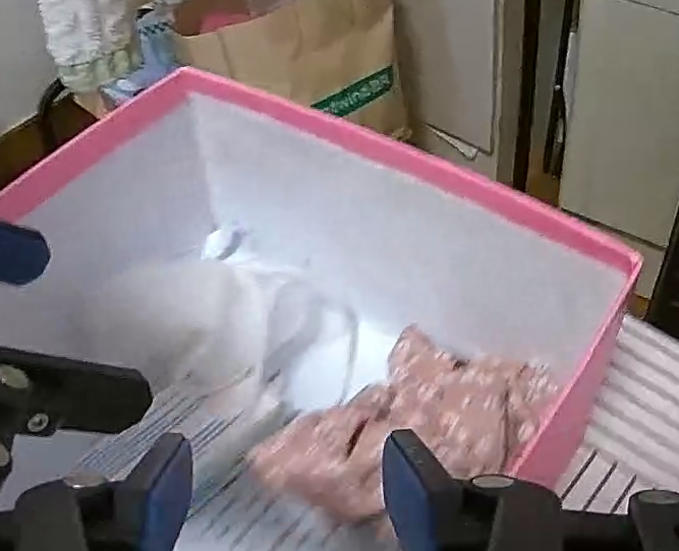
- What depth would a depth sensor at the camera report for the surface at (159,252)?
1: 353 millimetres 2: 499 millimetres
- 1
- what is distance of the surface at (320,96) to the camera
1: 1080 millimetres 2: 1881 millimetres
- 1
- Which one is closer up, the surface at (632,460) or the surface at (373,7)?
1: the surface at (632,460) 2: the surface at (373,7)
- 1
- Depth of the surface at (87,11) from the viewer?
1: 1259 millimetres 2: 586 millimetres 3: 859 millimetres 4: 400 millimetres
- 3
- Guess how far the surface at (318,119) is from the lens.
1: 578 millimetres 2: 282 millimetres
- 2
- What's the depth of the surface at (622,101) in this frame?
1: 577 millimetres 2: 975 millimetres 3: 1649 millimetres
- 2
